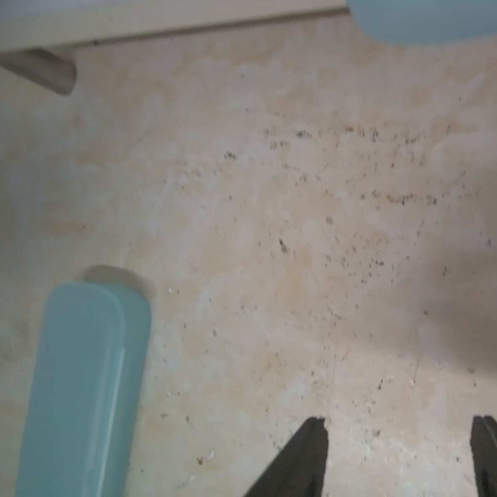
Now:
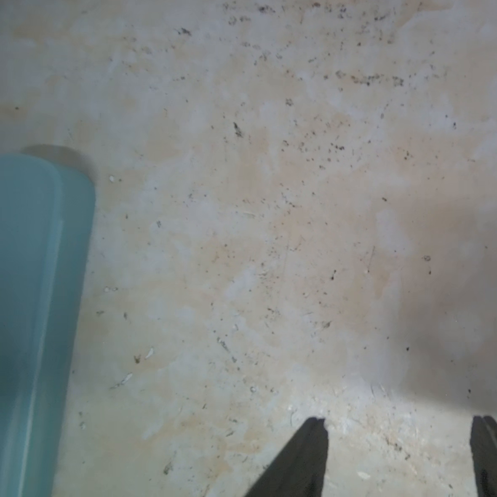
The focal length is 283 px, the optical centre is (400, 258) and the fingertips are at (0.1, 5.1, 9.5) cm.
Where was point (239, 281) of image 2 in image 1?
[292, 389]
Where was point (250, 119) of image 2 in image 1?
[294, 236]
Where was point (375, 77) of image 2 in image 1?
[410, 197]
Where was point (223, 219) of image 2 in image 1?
[274, 329]
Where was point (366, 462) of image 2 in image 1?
out of view
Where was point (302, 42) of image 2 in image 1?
[338, 164]
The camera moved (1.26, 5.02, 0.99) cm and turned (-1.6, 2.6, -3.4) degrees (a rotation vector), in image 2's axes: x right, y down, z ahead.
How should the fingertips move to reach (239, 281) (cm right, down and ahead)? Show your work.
Same point in image 1: (292, 389)
Lens distortion: small, but non-square pixels can throw off triangulation
Estimated depth ≈ 15.2 cm
Right of the camera = (x − centre x) × depth ÷ focal length = (239 − 400) × 15.2 ÷ 283 = -8.6 cm
Down from the camera = (y − centre y) × depth ÷ focal length = (281 − 258) × 15.2 ÷ 283 = 1.2 cm
Offset = (right, down, depth) − fingertips = (-8.6, 1.2, 15.2) − (0.1, 5.1, 9.5) = (-8.7, -3.9, 5.7) cm
Between the fingers? no
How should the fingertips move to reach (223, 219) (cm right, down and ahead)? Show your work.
Same point in image 1: (274, 329)
Lens distortion: small, but non-square pixels can throw off triangulation
Estimated depth ≈ 15.6 cm
Right of the camera = (x − centre x) × depth ÷ focal length = (223 − 400) × 15.6 ÷ 283 = -9.8 cm
Down from the camera = (y − centre y) × depth ÷ focal length = (219 − 258) × 15.6 ÷ 283 = -2.1 cm
Offset = (right, down, depth) − fingertips = (-9.8, -2.1, 15.6) − (0.1, 5.1, 9.5) = (-9.9, -7.2, 6.1) cm
Between the fingers? no
